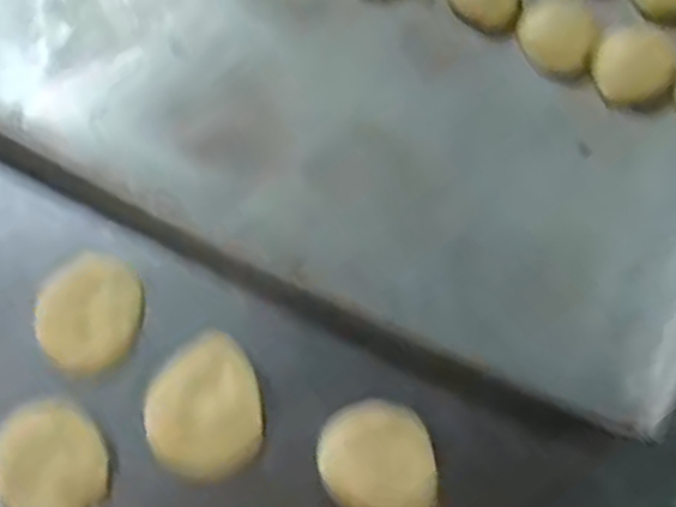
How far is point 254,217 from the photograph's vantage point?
57.2 centimetres

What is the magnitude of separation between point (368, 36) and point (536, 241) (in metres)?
0.197

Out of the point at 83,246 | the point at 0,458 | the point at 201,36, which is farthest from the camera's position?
the point at 201,36

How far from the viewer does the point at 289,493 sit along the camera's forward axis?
0.529 meters

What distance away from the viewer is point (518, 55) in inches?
24.35

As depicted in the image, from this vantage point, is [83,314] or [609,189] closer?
[83,314]

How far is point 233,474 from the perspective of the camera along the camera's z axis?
527 millimetres

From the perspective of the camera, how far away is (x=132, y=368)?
0.546 m

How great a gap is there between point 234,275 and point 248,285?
12 mm

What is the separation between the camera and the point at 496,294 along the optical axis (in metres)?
0.585

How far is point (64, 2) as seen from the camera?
0.614 metres

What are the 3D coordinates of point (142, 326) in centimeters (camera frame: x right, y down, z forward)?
(-13.3, 4.9, 55.1)

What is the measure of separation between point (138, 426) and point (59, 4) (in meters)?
0.325

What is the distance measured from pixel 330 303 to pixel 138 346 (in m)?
0.132

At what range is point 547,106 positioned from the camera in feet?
2.009

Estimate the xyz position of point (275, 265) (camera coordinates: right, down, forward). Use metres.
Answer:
(-0.043, 0.008, 0.559)

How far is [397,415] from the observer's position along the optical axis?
1.759ft

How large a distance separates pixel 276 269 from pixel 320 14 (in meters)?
0.211

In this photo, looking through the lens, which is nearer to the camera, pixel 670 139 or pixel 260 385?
pixel 260 385

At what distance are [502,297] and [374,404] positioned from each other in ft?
0.400

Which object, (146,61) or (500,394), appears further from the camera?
(146,61)

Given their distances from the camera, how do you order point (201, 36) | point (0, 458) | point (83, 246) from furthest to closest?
point (201, 36)
point (83, 246)
point (0, 458)

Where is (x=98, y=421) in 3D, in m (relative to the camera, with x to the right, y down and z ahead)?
(-0.159, 0.111, 0.537)
